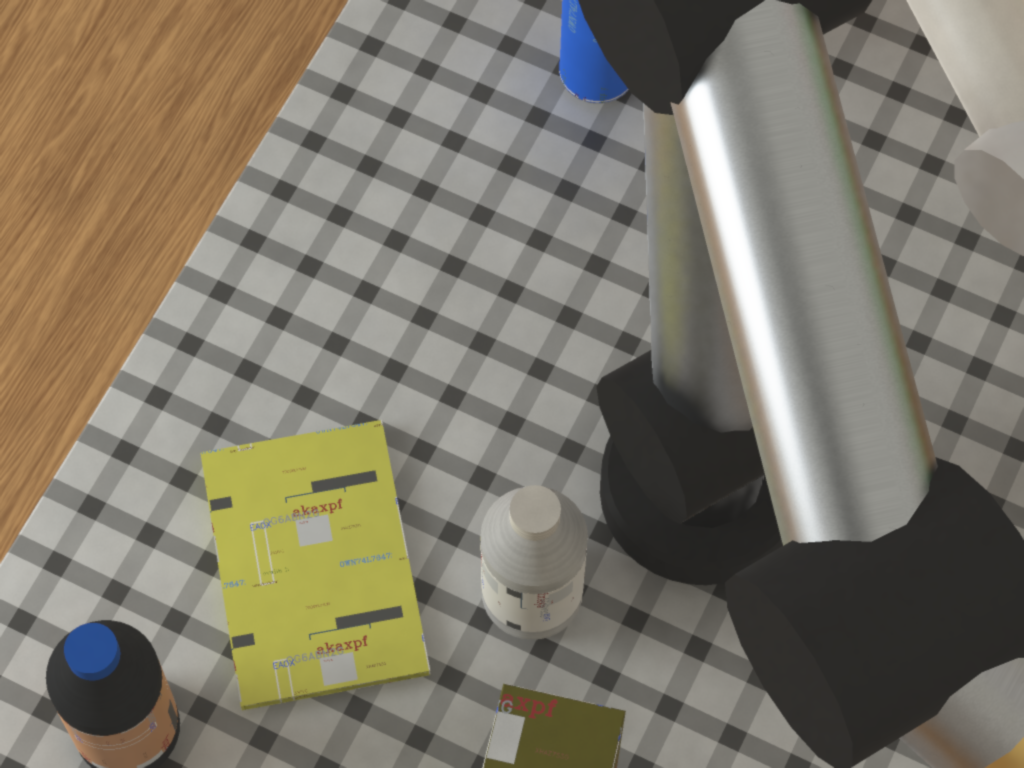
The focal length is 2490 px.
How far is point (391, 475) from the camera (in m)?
1.606
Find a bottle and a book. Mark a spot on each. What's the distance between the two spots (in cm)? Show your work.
Bottle: pixel (533, 562), depth ≈ 147.2 cm
Book: pixel (313, 565), depth ≈ 158.0 cm
Difference in the image plane ≈ 13.9 cm
Depth difference = 158.0 − 147.2 = 10.8 cm
Total distance = √(difference in the image plane² + depth difference²) = √(13.9² + 10.8²) = 17.6 cm
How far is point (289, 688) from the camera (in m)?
1.546
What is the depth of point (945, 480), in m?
1.085
